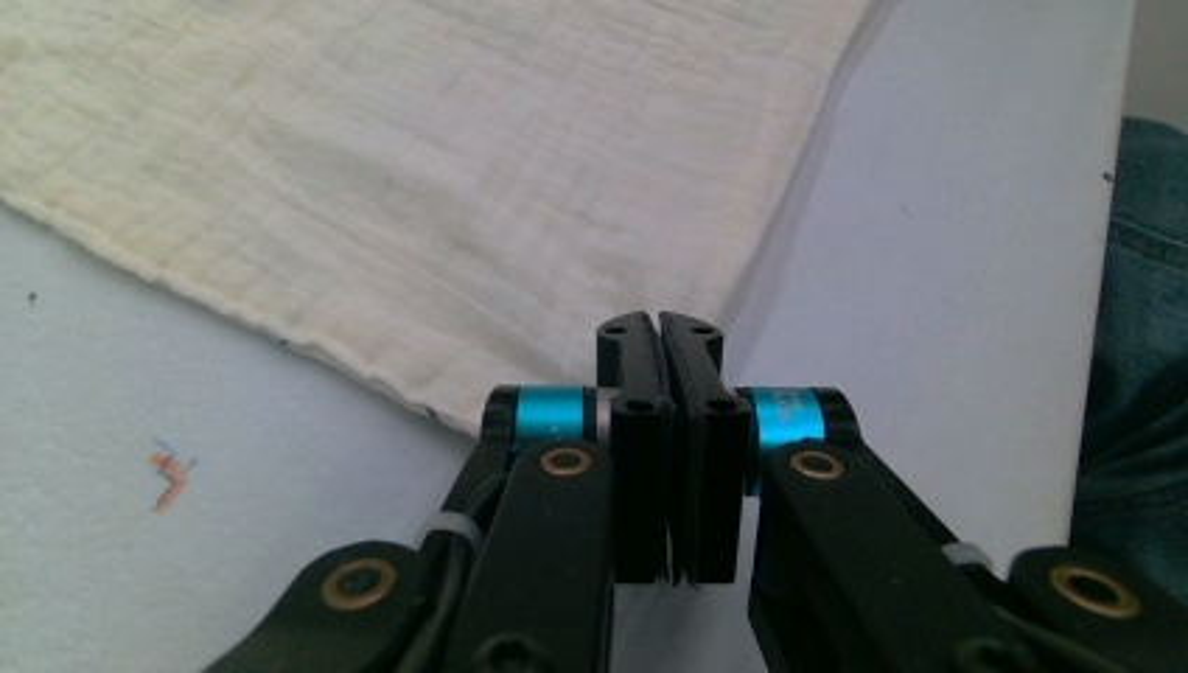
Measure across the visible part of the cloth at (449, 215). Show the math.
Physical span ≈ 16.9 cm
Edges: (29, 215), (771, 215)
Span in pixels = 771 - 29 = 742 px
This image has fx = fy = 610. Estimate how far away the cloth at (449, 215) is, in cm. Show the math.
Depth = focal length · physical span / span in pixels = 610 · 16.9 / 742 = 13.9 cm
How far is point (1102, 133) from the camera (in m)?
0.17
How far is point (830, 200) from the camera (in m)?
0.15
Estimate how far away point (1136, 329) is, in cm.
24.4
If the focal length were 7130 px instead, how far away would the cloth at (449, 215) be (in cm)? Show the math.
Depth = focal length · physical span / span in pixels = 7130 · 16.9 / 742 = 162.4 cm
